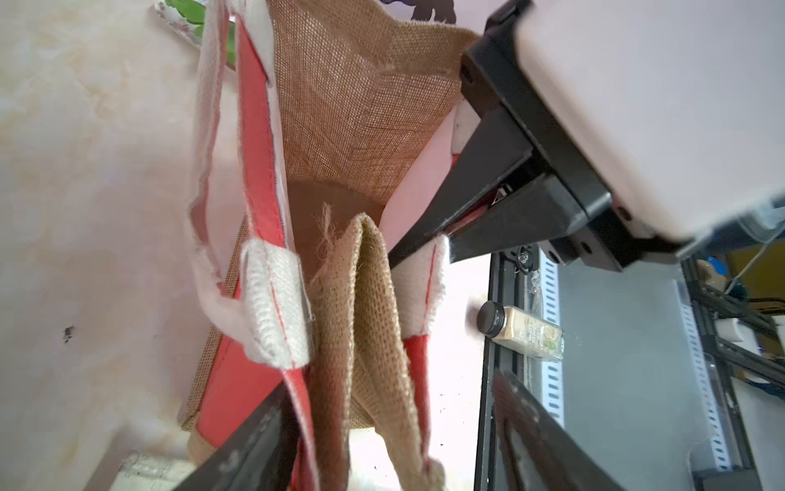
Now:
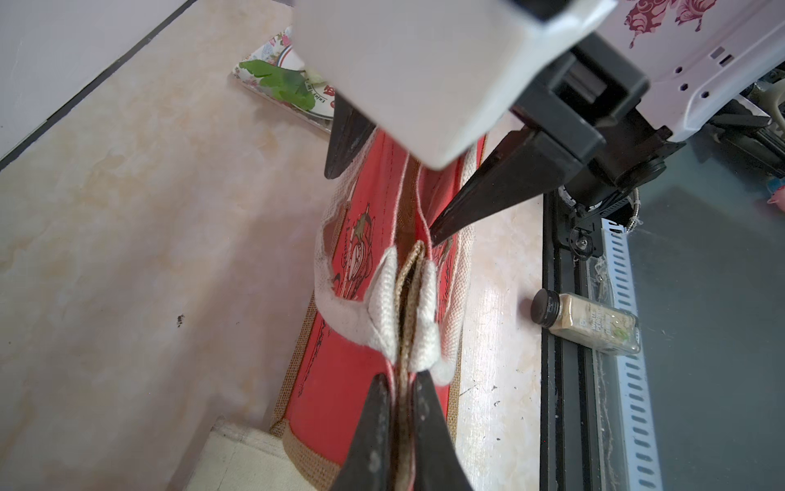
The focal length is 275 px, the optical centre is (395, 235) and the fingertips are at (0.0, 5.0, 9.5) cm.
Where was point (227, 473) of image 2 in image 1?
out of view
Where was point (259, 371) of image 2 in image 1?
[180, 394]
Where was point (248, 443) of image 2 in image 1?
[171, 478]
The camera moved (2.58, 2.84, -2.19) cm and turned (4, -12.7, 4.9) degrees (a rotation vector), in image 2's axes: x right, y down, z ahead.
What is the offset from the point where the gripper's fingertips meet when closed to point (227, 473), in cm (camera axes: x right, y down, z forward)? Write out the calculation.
In image 1: out of view, so can't triangulate
Depth by eye ≈ 23.2 cm
Right of the camera ≈ -14.2 cm
Down from the camera ≈ 18.9 cm
Offset = (right, down, depth) - fingertips = (-14.2, 18.9, 23.2) - (0.0, 5.0, 9.5) = (-14.2, 13.9, 13.7) cm
If I closed now, would that point be between the fingertips? no
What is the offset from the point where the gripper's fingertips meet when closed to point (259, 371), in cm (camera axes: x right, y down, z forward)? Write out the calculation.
In image 1: (180, 394)
Lens distortion: small
With the camera's turn undone = (180, 394) rotated by (-4, 12.7, -4.9) degrees = (271, 412)
Shift in y = 412 - 371 = 41 px
Pixels from centre = 412 - 235 = 177 px
Depth = (focal length × move down - pixels from centre × move ahead) / shift = (275 × 2.84 - 177 × (-2.19)) / 41 = (781 - (-387.63)) / 41 = 1168.63 / 41 = 28.5 cm
Right of the camera ≈ -14.1 cm
Down from the camera ≈ 13.2 cm
Offset = (right, down, depth) - fingertips = (-14.1, 13.2, 28.5) - (0.0, 5.0, 9.5) = (-14.1, 8.2, 19.0) cm
If I closed now, would that point be between the fingertips? no
